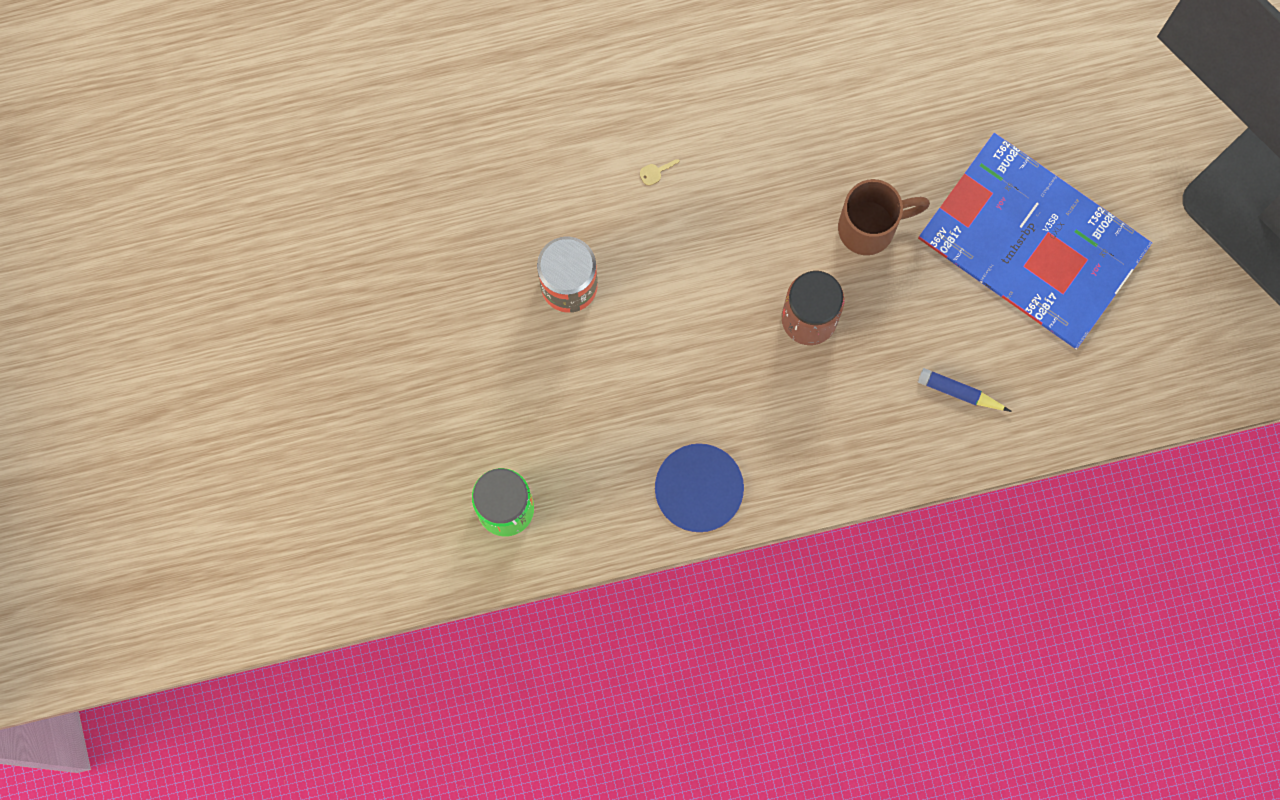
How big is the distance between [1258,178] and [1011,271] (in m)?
0.309

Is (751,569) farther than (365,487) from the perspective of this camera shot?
Yes

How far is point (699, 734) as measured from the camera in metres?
4.162

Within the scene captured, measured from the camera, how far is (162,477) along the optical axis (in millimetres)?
3320

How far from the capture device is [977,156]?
3365 millimetres

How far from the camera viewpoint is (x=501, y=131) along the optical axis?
338.0 cm

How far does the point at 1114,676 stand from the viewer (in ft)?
13.693

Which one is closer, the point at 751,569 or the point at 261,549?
the point at 261,549

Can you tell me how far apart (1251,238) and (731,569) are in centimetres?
111.2

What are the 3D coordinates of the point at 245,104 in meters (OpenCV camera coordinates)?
(-0.461, -0.346, 3.385)

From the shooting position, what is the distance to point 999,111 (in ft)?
11.100

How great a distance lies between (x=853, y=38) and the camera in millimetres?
3397

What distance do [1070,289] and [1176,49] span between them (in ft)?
0.992

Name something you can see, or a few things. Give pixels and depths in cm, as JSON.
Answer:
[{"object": "can", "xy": [567, 274], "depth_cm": 323.0}, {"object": "marker", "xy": [958, 390], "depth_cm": 331.5}]

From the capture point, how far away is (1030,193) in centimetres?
335.8

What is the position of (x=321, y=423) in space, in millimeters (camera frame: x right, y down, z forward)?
(-366, 27, 3329)

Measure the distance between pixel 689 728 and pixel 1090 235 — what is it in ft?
3.744
